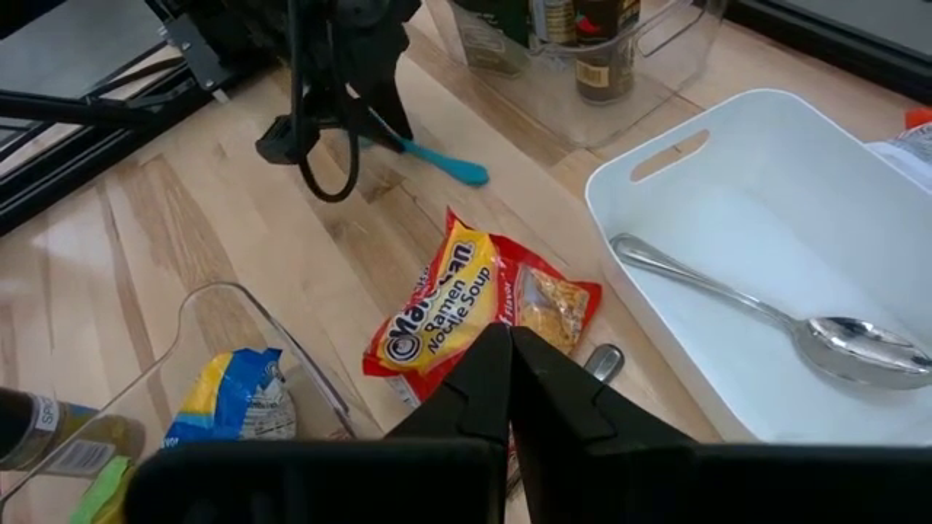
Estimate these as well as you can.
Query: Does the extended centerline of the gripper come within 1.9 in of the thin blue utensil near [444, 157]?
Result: yes
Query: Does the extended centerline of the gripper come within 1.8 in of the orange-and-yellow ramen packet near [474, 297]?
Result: no
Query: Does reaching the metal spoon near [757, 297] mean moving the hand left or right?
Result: Right.
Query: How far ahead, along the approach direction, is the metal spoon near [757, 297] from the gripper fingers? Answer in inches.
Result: Roughly 7.1 in ahead of the tips.
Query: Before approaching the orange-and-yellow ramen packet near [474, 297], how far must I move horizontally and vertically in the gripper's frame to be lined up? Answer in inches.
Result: Move 0.3 in left and 2.4 in down.
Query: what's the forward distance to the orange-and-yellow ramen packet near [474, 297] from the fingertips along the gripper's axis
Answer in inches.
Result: About 6.3 in.
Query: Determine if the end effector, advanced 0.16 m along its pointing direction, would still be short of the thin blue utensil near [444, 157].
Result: yes
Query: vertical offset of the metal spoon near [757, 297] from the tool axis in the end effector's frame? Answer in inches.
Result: Go 2.7 in down.
